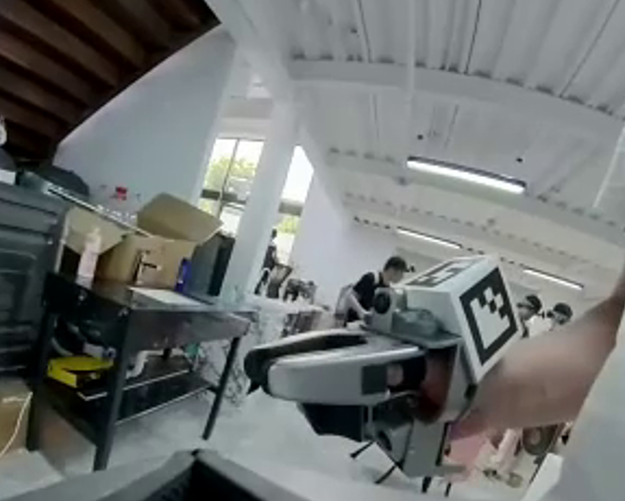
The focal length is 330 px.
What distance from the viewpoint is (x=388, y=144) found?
12.774ft

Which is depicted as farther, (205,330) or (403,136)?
(403,136)

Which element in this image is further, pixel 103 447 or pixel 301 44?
pixel 301 44

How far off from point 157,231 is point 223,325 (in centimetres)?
80.5

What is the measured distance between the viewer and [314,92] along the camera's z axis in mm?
3139

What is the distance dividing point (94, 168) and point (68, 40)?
1035 mm

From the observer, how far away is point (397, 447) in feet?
0.755

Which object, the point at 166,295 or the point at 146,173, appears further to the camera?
the point at 146,173

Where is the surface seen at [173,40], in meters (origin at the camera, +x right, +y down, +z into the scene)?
(-0.922, -1.631, 2.130)

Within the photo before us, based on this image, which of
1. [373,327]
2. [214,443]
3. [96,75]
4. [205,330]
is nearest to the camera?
[373,327]

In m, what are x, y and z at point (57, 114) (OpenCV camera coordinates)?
(-2.016, -1.241, 2.103)

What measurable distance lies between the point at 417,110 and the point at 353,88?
0.713 m

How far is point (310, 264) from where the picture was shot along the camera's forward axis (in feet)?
19.875

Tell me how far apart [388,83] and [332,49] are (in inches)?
19.80

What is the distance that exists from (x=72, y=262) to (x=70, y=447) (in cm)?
91.2

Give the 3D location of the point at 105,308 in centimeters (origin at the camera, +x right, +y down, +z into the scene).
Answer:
(-63.2, 17.8, 86.9)

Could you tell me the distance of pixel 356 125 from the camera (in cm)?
363.9

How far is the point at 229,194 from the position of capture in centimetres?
474.5

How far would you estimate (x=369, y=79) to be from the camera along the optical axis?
8.424 feet

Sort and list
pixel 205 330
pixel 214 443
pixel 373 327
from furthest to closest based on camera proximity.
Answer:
1. pixel 214 443
2. pixel 205 330
3. pixel 373 327

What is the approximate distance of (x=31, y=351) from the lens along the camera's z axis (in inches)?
40.82

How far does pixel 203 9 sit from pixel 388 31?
1.286 meters

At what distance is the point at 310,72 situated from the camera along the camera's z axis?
265.8 cm
